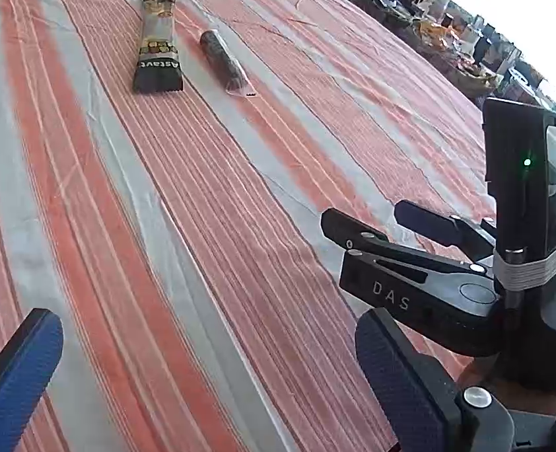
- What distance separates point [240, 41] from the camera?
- 44.5 centimeters.
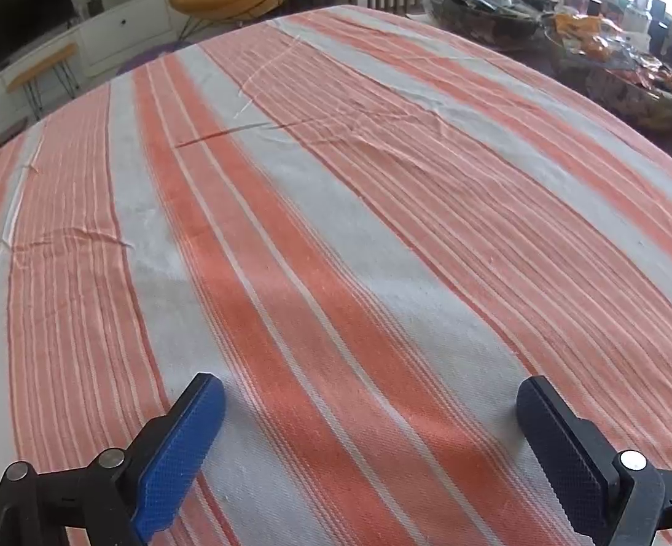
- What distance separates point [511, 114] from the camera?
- 21.2 centimeters.
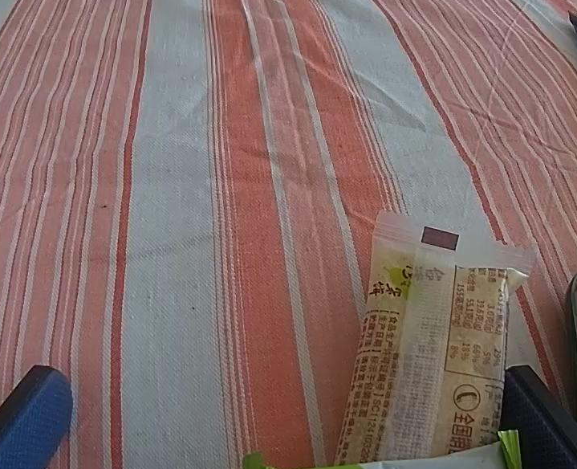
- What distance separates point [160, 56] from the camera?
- 18.7 centimeters.
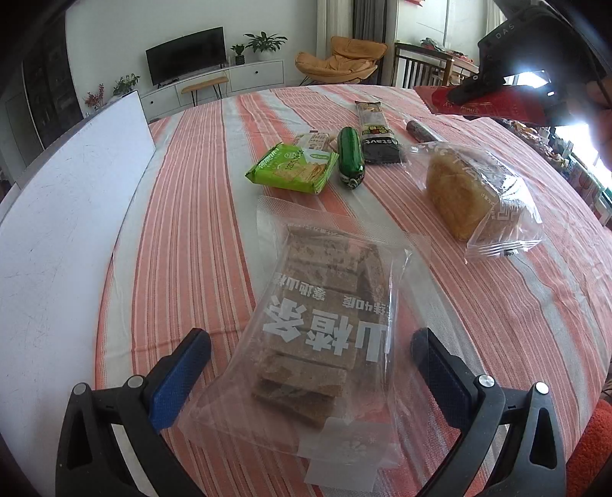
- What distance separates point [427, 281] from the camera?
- 13.1 centimeters.
